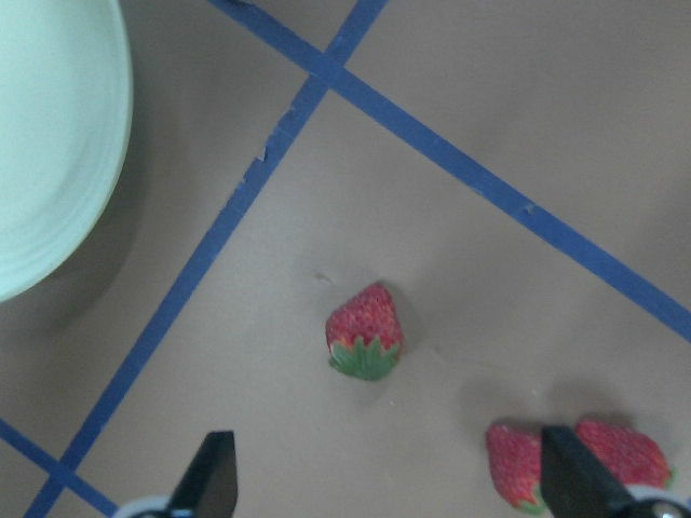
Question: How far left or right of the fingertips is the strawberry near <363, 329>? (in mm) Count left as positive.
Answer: +6

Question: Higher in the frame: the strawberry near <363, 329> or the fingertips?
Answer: the strawberry near <363, 329>

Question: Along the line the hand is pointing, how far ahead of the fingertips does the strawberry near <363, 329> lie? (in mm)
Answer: 34

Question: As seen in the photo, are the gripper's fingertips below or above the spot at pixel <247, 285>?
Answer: below

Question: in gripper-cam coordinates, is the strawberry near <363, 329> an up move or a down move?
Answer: up

